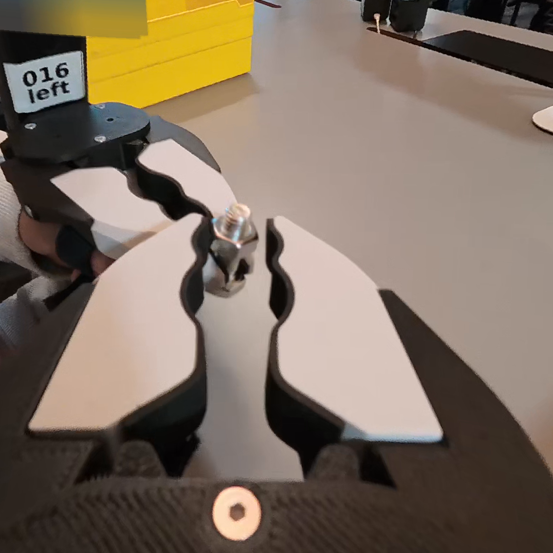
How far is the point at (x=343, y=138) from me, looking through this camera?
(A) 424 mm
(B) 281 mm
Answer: (A)
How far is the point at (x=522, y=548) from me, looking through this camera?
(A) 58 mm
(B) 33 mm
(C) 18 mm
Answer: (A)
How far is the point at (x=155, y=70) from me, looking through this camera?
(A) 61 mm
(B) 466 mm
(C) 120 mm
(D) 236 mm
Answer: (B)
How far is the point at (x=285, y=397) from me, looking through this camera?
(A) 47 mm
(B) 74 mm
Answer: (B)
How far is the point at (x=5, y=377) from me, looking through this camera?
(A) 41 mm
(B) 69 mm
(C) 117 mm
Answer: (B)
